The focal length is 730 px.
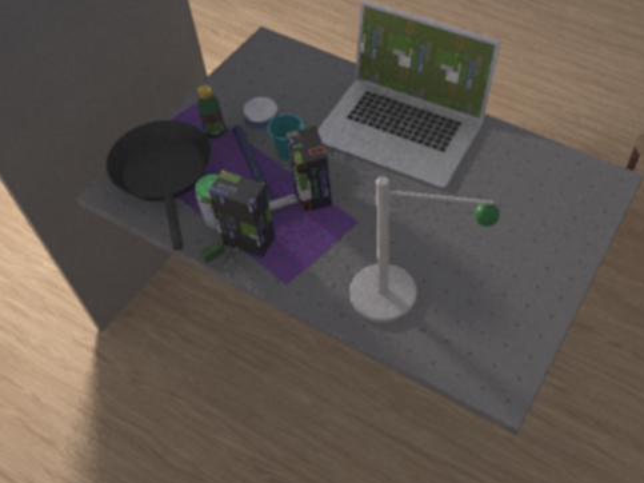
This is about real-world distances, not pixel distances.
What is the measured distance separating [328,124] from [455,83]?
32.3 cm

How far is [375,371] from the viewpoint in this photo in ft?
7.672

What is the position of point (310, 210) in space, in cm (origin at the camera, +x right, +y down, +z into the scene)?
(-2.6, -7.1, 163.5)

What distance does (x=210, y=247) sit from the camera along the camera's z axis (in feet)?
5.153

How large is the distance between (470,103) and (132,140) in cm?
81.2

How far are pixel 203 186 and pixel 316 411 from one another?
3.262 ft

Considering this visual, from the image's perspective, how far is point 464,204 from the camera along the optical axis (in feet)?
5.326

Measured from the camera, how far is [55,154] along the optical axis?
78.18 inches

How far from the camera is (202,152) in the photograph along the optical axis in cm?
175.5

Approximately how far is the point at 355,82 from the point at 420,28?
24.7cm

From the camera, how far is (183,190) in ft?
5.423

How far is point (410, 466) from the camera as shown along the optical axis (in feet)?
7.049

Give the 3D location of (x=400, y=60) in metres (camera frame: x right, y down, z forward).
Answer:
(0.193, -0.443, 1.768)

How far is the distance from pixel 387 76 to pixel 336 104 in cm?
14.5

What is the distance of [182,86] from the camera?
7.580ft

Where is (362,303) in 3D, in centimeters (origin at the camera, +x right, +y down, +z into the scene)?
(8.2, 12.6, 147.4)

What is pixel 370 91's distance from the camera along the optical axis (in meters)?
1.844
